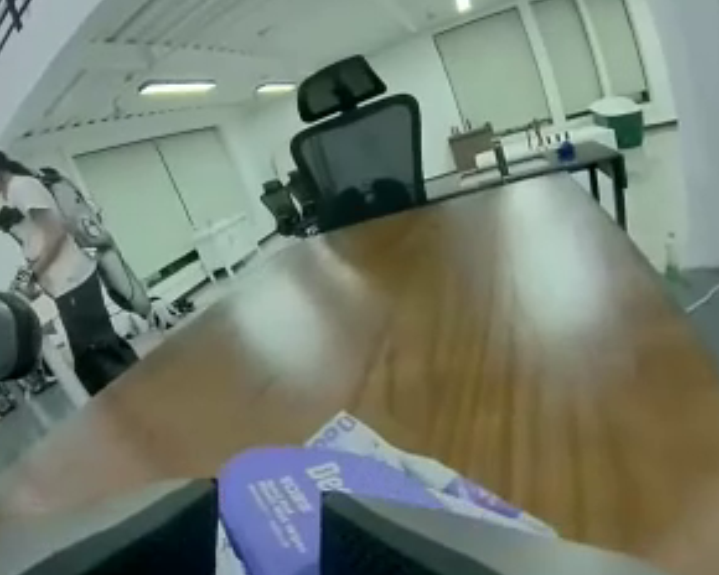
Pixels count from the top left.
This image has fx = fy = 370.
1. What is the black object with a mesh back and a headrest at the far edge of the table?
It is an office chair.
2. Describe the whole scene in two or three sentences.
A tilted view looks across a shiny brown wood-look table in a bright room, with a purple and white package between the dark gripper jaws in the foreground. An office chair stands at the far side of the table, and a person in a light top and dark bottoms is on the left. Behind them are covered windows, a second table holding various items, and a green bin.
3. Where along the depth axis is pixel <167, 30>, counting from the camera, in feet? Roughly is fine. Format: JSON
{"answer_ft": 9}
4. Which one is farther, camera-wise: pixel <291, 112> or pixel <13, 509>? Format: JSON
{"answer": "pixel <291, 112>"}
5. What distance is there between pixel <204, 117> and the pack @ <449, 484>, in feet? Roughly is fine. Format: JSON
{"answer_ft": 23}
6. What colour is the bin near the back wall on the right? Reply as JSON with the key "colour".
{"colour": "green"}
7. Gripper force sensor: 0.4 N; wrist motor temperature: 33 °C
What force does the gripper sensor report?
The gripper force sensor reports 0.4 N.
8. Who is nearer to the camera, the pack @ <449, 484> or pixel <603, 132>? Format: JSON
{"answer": "pack @ <449, 484>"}
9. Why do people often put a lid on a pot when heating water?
A lid keeps heat and steam in, so the water boils sooner.
